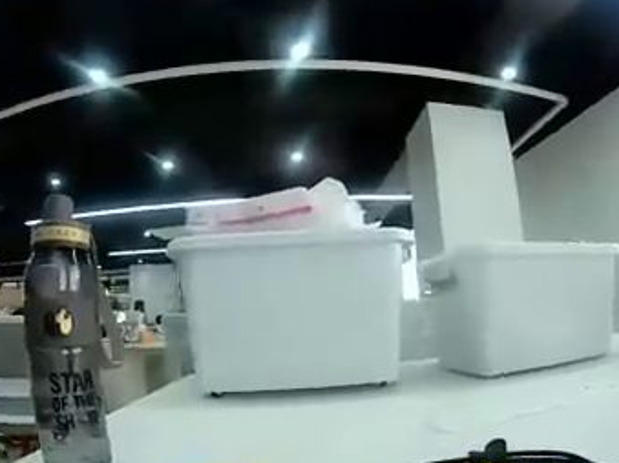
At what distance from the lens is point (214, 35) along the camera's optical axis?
8.411ft

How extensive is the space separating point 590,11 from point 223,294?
2.93m

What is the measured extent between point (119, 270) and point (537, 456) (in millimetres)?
6618

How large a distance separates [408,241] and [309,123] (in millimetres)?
3293

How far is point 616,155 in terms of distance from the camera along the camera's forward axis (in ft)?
8.00

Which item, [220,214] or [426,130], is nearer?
[220,214]

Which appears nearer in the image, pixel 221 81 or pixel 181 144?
pixel 221 81

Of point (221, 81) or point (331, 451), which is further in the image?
point (221, 81)

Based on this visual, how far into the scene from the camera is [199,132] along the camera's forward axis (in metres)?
3.78

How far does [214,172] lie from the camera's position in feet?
15.00

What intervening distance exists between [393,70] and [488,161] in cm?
108.9

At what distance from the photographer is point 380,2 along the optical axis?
226.6cm

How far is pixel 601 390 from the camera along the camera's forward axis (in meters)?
0.37

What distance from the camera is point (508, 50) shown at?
2.51 m

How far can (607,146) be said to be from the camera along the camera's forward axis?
8.384 feet

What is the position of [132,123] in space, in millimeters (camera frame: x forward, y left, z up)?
(3471, 1785, 1116)

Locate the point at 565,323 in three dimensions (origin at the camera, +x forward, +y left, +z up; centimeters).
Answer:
(59.4, -47.8, -16.3)

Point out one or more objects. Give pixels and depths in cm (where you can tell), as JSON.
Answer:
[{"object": "dark bottle", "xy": [66, 352], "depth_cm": 26.2}, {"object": "white tabletop", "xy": [230, 434], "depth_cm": 39.5}, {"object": "black cable", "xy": [493, 454]}]
